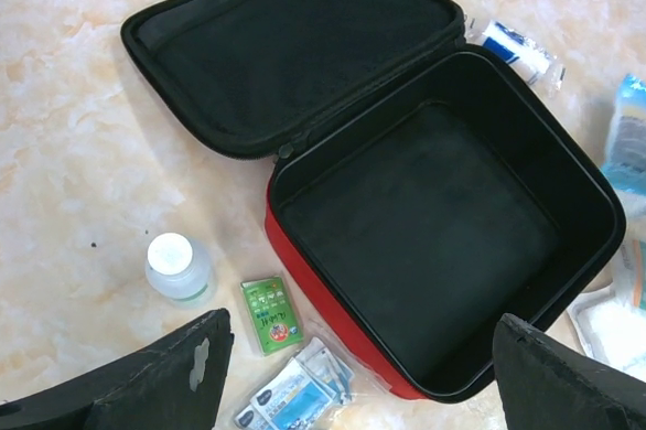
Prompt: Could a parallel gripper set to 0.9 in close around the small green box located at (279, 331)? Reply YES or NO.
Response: NO

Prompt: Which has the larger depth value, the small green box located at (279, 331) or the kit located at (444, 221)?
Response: kit

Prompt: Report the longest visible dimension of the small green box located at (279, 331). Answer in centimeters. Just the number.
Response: 5.9

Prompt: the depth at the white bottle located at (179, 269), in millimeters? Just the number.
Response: 311

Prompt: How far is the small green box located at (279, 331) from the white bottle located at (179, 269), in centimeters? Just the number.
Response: 11.2

